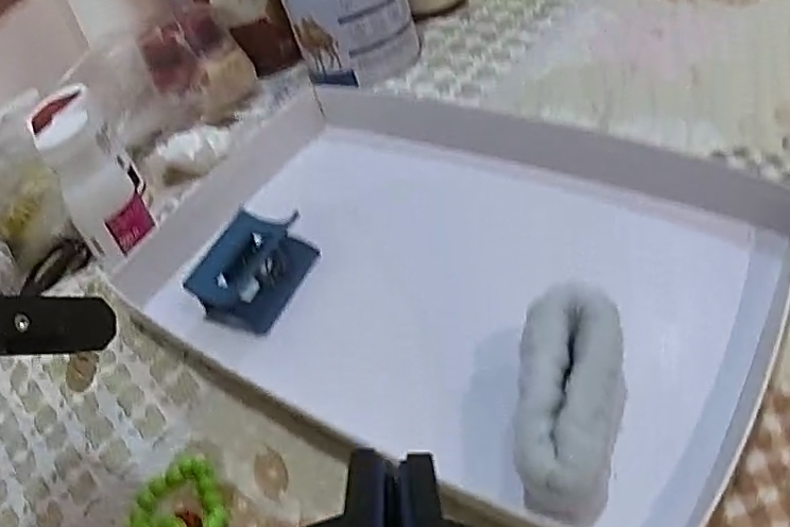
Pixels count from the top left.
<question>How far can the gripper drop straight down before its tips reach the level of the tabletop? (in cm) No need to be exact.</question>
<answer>Around 13 cm</answer>
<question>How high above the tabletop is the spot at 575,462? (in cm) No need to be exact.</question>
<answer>Around 4 cm</answer>
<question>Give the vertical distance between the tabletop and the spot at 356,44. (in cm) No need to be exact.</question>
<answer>Around 4 cm</answer>
